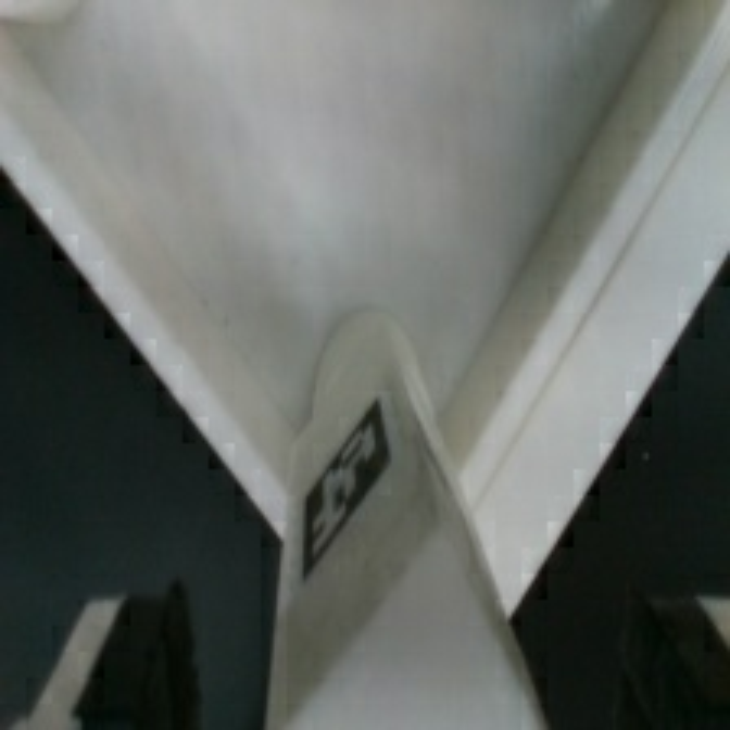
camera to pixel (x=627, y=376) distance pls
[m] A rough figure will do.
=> 0.14 m
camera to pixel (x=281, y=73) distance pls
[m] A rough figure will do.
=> 0.14 m
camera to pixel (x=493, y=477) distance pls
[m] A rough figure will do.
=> 0.14 m
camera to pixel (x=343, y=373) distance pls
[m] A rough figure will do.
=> 0.13 m
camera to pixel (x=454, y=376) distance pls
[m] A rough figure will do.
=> 0.16 m
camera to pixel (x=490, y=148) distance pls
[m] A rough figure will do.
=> 0.15 m
